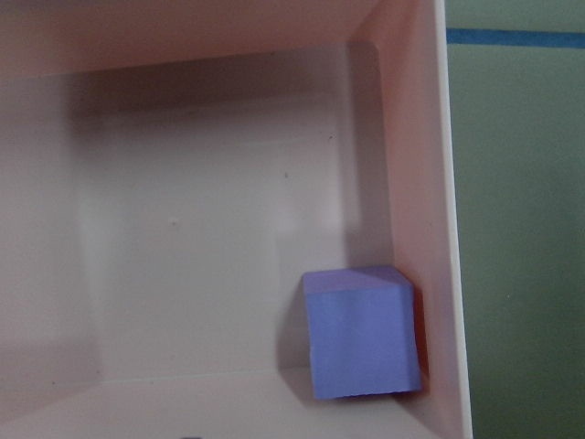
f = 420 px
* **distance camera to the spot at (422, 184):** 224mm
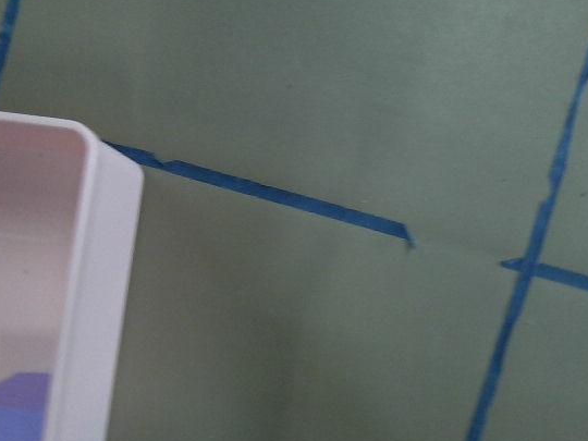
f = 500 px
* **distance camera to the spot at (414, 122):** 350mm
